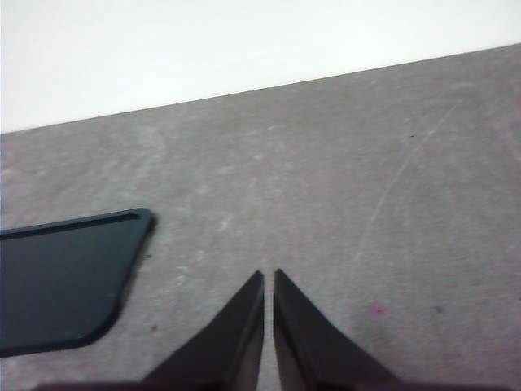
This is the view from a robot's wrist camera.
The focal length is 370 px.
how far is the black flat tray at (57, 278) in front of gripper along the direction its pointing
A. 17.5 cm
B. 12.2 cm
A

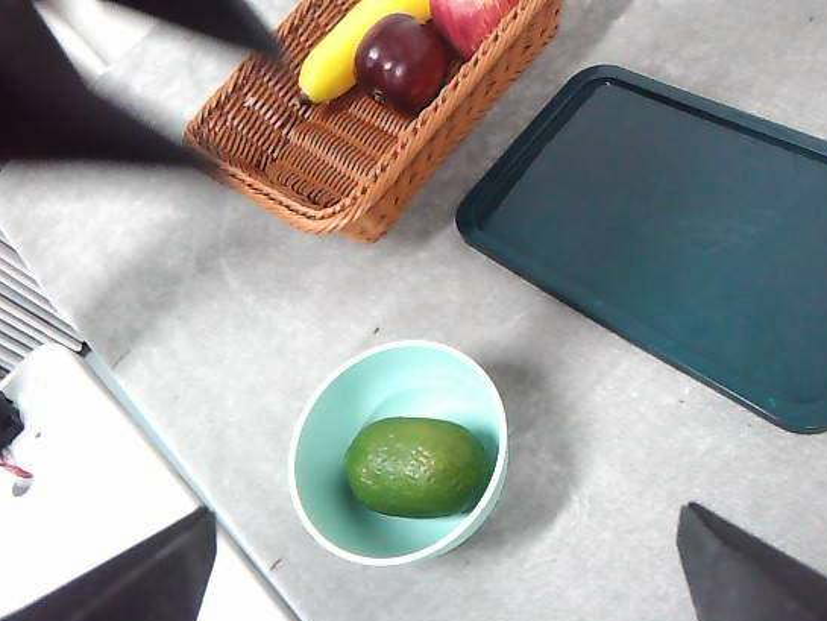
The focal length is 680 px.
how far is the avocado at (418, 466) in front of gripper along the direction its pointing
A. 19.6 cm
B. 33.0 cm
A

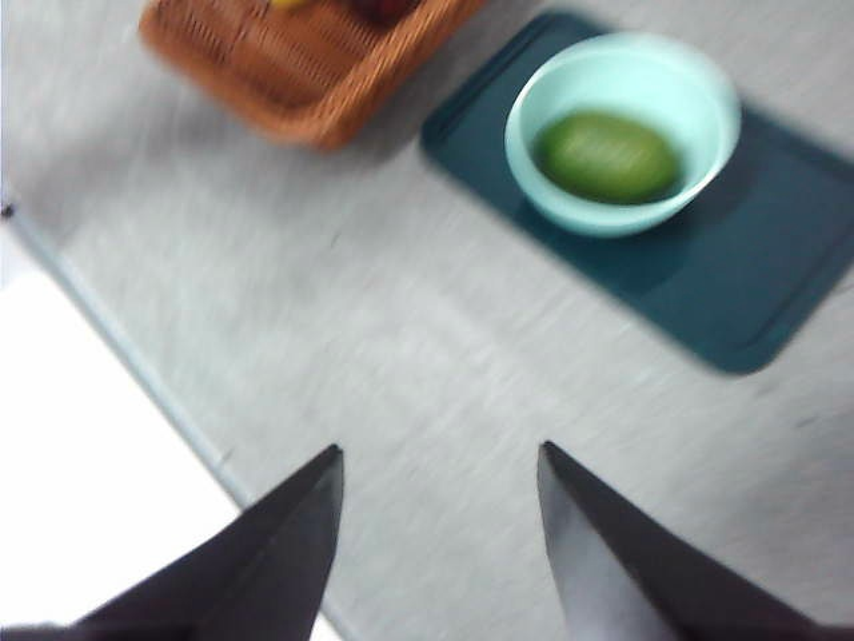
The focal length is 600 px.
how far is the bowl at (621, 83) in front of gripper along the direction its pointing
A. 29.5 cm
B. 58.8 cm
A

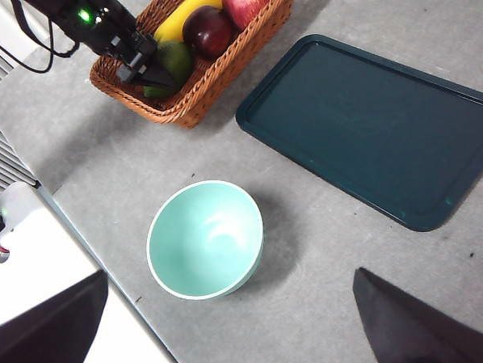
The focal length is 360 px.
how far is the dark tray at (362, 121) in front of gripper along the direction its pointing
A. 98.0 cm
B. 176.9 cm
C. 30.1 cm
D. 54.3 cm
C

